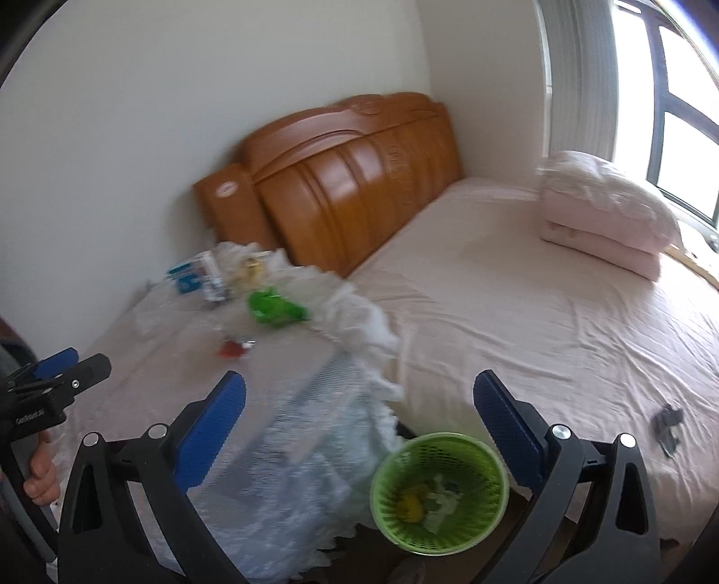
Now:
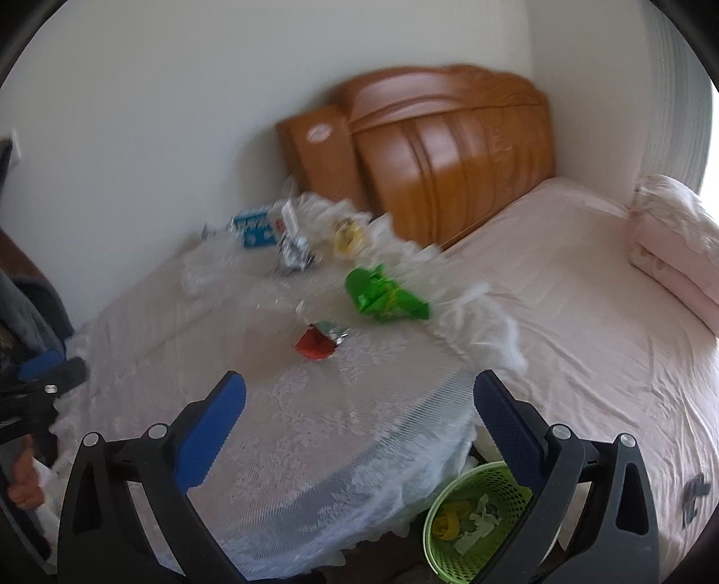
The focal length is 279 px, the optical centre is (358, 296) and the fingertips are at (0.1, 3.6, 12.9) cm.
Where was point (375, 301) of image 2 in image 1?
[267, 313]
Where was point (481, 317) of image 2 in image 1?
[348, 310]
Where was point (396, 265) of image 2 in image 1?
[286, 285]
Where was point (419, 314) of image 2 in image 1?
[302, 316]
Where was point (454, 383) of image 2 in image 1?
[331, 361]
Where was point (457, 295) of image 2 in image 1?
[329, 297]
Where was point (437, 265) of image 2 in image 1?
[317, 279]
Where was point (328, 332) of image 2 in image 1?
[239, 340]
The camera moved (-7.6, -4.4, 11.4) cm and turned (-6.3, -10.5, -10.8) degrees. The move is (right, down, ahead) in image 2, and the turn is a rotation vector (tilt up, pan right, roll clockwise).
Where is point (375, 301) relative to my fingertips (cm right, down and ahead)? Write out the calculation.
In image 1: (267, 313)
Lens distortion: too large to triangulate
Estimated depth ≈ 29.7 cm
Right of the camera = (x − centre x) × depth ÷ focal length = (375 − 358) × 29.7 ÷ 279 = 1.8 cm
Down from the camera = (y − centre y) × depth ÷ focal length = (301 − 296) × 29.7 ÷ 279 = 0.5 cm
From the fingertips = (right, down, depth) − fingertips = (1.8, 0.5, 29.7) − (0.1, 3.6, 12.9) = (1.7, -3.1, 16.8) cm
Between the fingers? no
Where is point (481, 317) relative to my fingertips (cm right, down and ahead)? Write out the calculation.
In image 1: (348, 310)
Lens distortion: too large to triangulate
Estimated depth ≈ 28.5 cm
Right of the camera ≈ 13.5 cm
Down from the camera ≈ 2.4 cm
From the fingertips = (right, down, depth) − fingertips = (13.5, 2.4, 28.5) − (0.1, 3.6, 12.9) = (13.4, -1.2, 15.6) cm
Between the fingers? no
